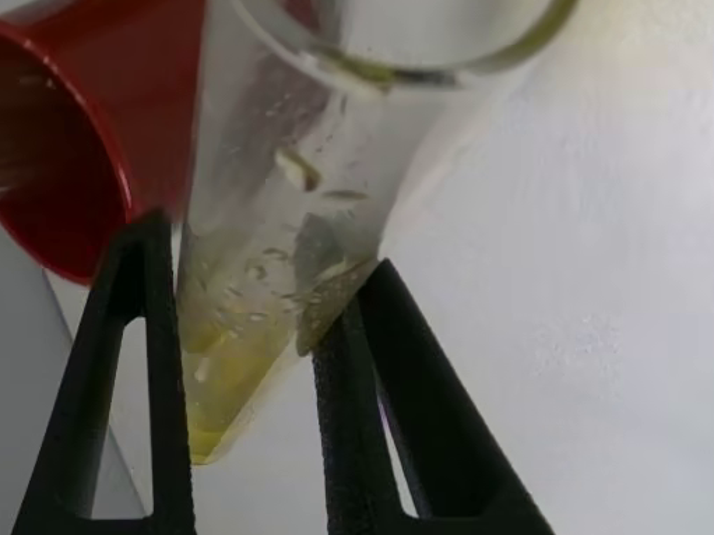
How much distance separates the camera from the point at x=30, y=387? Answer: That's 47.3 cm.
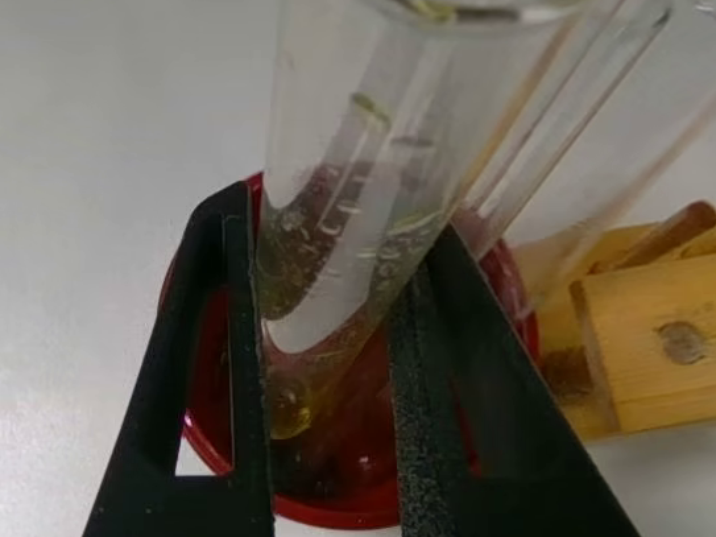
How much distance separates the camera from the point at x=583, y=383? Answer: That's 25.0 cm.
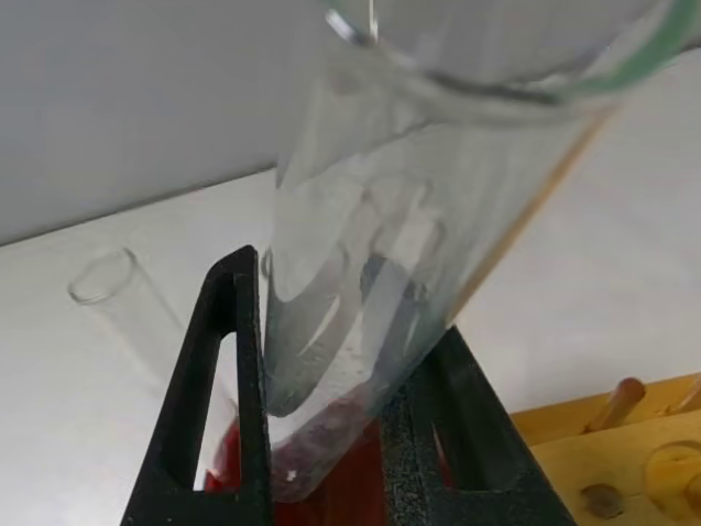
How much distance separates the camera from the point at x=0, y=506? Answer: That's 31.3 cm.
